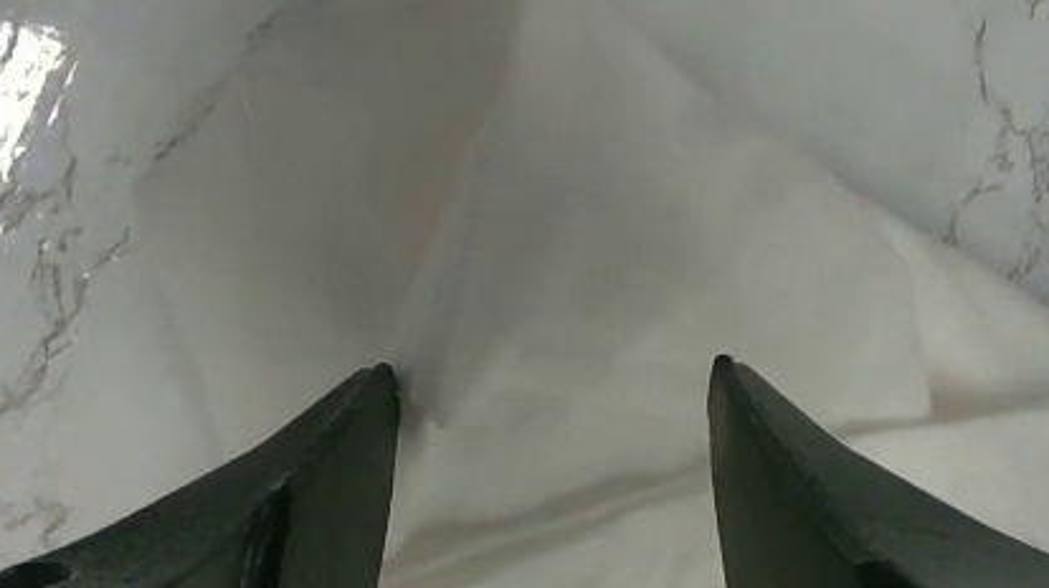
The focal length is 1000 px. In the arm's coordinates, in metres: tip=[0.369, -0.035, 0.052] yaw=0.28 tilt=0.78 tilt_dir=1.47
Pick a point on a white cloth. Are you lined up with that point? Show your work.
White cloth: pixel (457, 181)
Going straight down, the gripper lands at: (494, 348)
Error right in the picture ≈ -0.004 m
Error up in the picture ≈ 0.029 m
Picture right, in the arm's axes = (cos(yaw), sin(yaw)) = (cos(0.28), sin(0.28)) = (0.961, 0.276)
Picture up, in the arm's axes = (-sin(yaw), cos(yaw)) = (-0.276, 0.961)
Move = error right × picture right + error up × picture up = -0.004 × (0.961, 0.276) + 0.029 × (-0.276, 0.961) = (-0.012, 0.027) m
Goal = tip + move = (0.369, -0.035) + (-0.012, 0.027) = (0.357, -0.008) m
Distance to move = √((-0.012)² + 0.027²) = 0.030 m
Lined up (within 0.02 m)? 0.030 ≥ 0.02, so no
